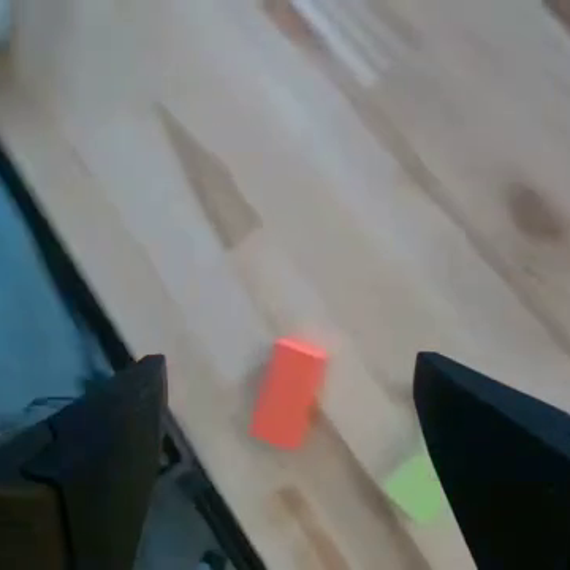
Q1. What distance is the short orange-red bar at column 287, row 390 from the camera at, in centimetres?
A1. About 30.9 cm

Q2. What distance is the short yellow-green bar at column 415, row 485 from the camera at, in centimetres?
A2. About 27.5 cm

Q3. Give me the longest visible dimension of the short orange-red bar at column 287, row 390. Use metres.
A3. About 0.067 m

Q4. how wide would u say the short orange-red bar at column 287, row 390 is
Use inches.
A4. About 1.3 in

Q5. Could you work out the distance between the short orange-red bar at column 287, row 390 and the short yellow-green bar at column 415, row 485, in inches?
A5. About 3.4 in

